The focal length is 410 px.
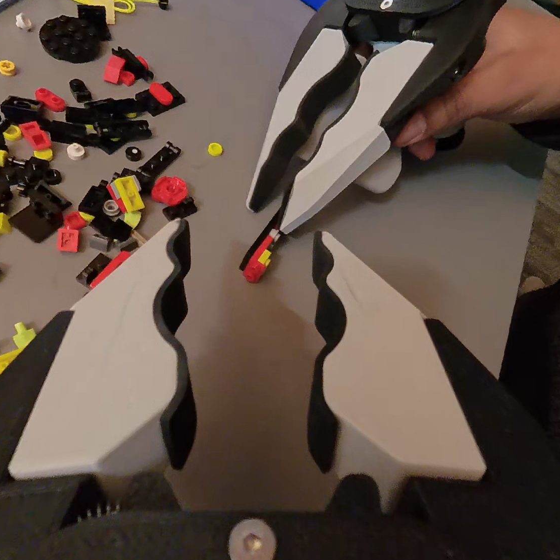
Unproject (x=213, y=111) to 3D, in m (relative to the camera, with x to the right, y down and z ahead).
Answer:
(-0.042, -0.104, 0.243)

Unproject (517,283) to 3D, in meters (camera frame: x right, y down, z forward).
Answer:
(0.150, 0.001, 0.268)

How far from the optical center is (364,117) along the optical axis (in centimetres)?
18.0

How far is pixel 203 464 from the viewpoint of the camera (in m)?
0.160

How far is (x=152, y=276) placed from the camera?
103mm

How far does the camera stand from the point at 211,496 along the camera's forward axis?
15.6cm

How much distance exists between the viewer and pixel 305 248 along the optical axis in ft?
0.729

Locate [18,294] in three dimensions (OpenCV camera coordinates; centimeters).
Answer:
(-10.9, 0.6, 16.2)

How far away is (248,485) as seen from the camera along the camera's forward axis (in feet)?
0.533

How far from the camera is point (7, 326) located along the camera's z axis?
0.510ft

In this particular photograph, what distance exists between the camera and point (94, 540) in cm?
5.0

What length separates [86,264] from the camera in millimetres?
177
